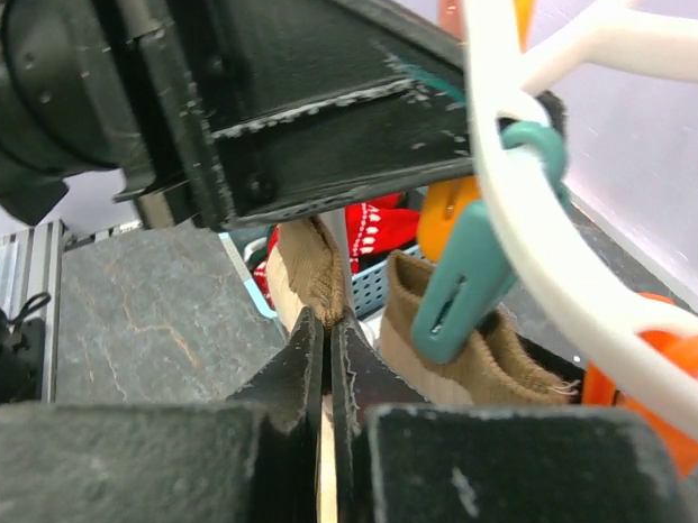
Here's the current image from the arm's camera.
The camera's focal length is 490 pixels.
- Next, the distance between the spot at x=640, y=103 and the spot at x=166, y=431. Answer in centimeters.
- about 65.3 centimeters
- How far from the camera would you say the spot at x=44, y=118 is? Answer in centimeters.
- about 13.3 centimeters
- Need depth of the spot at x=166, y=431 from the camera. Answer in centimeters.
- about 3.3 centimeters
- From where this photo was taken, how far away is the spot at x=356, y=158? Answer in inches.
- about 4.6 inches
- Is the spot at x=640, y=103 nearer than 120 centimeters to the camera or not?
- yes
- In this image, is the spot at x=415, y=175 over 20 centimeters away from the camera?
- no
